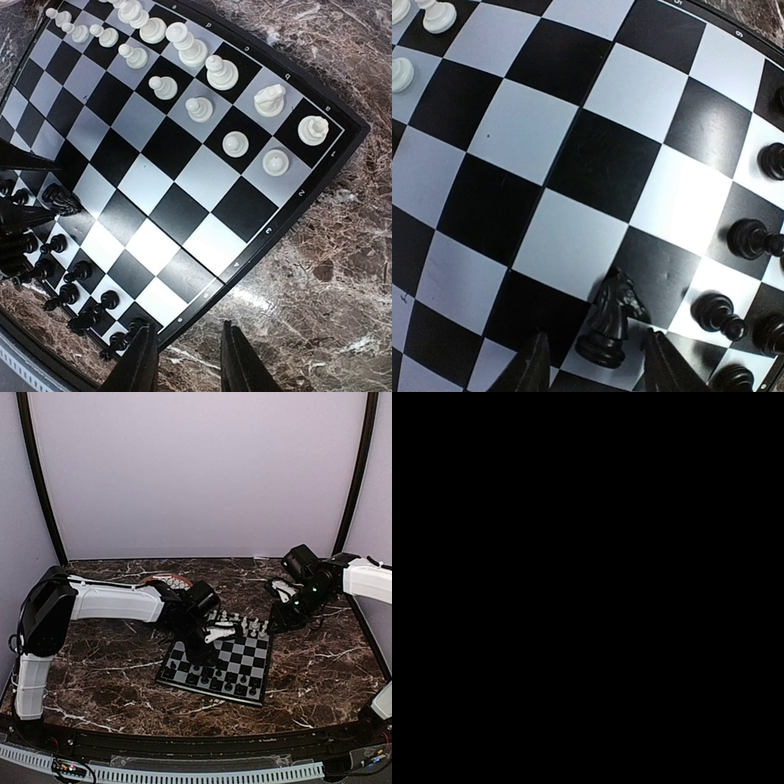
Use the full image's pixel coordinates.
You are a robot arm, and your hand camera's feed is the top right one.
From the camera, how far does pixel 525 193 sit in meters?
0.10

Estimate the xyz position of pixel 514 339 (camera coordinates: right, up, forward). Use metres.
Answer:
(-0.028, -0.055, 0.095)

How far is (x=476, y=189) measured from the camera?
0.315 ft

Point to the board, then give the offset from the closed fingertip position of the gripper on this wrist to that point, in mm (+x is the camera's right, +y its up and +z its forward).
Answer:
(533, 139), offset (-23, 74, 5)

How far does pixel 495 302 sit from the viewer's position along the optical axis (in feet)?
0.31

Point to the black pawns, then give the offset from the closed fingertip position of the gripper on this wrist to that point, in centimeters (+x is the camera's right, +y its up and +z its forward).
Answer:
(781,246), offset (6.0, 3.8, -1.7)

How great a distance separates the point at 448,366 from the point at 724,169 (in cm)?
13.9

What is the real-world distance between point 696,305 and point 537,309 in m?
0.06

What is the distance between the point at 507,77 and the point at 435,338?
0.11 meters

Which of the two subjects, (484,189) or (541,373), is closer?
(541,373)

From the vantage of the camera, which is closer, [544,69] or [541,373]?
[541,373]

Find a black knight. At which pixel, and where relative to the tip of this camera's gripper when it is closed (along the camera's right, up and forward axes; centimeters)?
[613, 321], offset (0.5, 1.3, -0.6)

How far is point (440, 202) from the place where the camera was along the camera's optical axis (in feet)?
0.31

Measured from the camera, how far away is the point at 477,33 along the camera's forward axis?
98 millimetres

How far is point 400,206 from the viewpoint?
9.5 cm

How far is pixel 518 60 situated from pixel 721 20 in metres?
0.09

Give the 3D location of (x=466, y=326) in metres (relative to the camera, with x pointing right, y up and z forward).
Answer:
(-0.047, -0.051, 0.094)

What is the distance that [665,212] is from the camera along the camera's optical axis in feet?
0.32

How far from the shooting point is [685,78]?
9.9cm
